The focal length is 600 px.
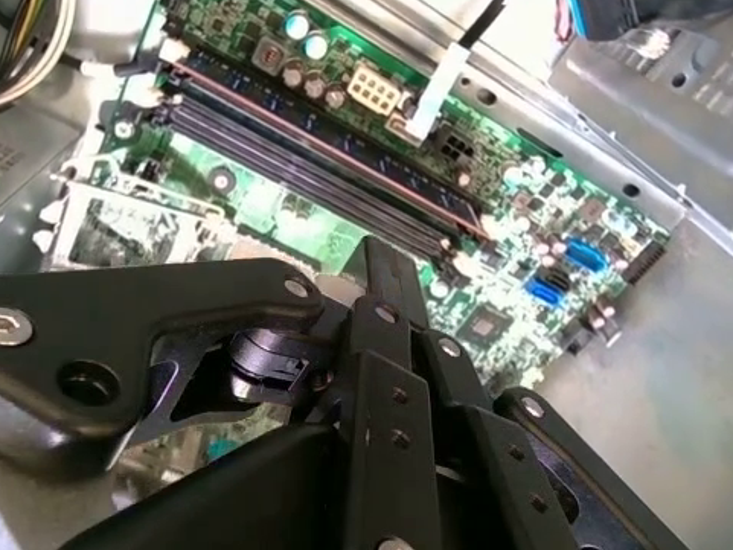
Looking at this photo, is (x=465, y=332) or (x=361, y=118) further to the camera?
(x=465, y=332)

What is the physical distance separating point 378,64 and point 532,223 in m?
0.100

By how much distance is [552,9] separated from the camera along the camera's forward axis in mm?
247

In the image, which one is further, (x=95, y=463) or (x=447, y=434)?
(x=447, y=434)

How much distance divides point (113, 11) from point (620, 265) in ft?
0.808

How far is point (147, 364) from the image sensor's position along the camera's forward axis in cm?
7.5

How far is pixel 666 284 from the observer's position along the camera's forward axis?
0.931 ft

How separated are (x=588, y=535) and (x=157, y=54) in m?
0.204

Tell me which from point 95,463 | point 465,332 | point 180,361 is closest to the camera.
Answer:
point 95,463

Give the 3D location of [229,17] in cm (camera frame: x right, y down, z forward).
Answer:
(-5.2, -9.7, 22.8)

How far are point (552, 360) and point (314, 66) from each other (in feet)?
0.639

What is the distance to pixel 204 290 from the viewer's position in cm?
9.8

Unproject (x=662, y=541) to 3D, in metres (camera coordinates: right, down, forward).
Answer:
(0.046, 0.042, 0.093)

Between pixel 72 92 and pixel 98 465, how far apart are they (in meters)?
0.224

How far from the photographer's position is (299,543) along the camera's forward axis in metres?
0.067

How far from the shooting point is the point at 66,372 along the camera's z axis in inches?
2.72

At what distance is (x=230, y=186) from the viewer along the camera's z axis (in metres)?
0.262

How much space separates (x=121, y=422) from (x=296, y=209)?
20.9 cm

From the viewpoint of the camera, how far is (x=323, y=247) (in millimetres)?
281

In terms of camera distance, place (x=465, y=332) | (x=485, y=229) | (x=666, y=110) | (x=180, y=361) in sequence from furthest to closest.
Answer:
(x=465, y=332), (x=485, y=229), (x=666, y=110), (x=180, y=361)

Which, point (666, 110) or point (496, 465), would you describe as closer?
point (496, 465)

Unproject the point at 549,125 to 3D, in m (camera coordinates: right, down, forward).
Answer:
(0.080, -0.065, 0.268)

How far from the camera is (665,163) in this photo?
0.170 metres
